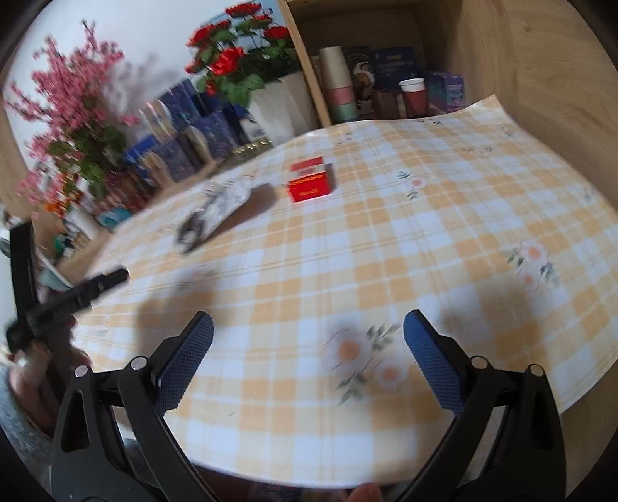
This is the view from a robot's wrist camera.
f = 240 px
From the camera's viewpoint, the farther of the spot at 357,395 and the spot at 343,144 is the spot at 343,144.
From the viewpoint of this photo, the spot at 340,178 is thirty-five centimetres away.
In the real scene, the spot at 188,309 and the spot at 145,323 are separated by nine centimetres, point to point.
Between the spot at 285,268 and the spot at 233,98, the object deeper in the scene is the spot at 233,98.
